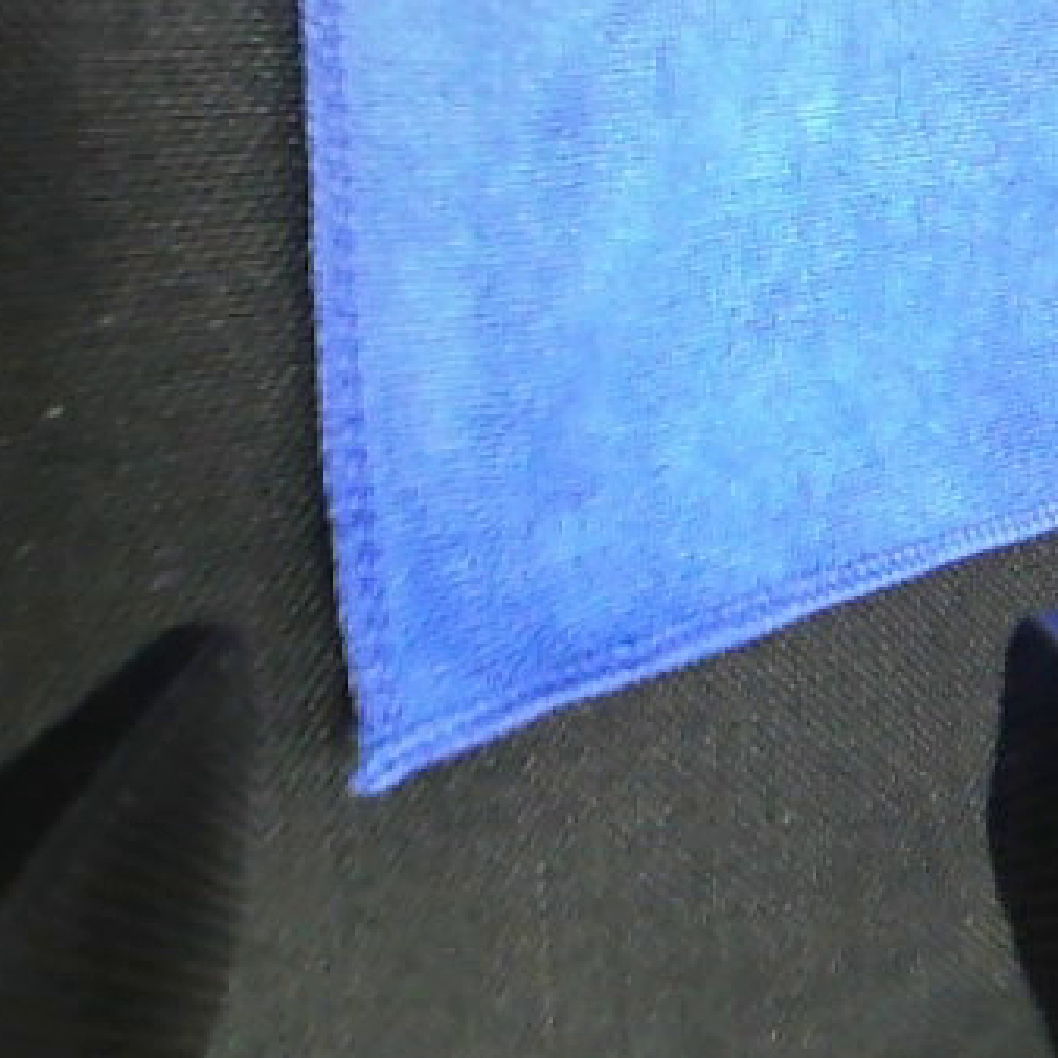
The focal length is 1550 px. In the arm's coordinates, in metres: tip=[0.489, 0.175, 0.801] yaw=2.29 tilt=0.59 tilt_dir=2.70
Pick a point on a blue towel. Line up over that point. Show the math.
Blue towel: pixel (927, 105)
Spot straight below the gripper: (286, 514)
Error right in the picture ≈ 0.103 m
Error up in the picture ≈ 0.049 m
Picture right, in the arm's axes = (cos(yaw), sin(yaw)) = (cos(2.29), sin(2.29)) = (-0.659, 0.752)
Picture up, in the arm's axes = (-sin(yaw), cos(yaw)) = (-0.752, -0.659)
Move = error right * picture right + error up * picture up = 0.103 * (-0.659, 0.752) + 0.049 * (-0.752, -0.659) = (-0.105, 0.045) m
New position = tip + move = (0.489, 0.175) + (-0.105, 0.045) = (0.384, 0.220) m
Distance to move = sqrt((-0.105)^2 + 0.045^2) = 0.114 m
Lined up before the move (within 0.02 m)? 0.114 >= 0.02, so no
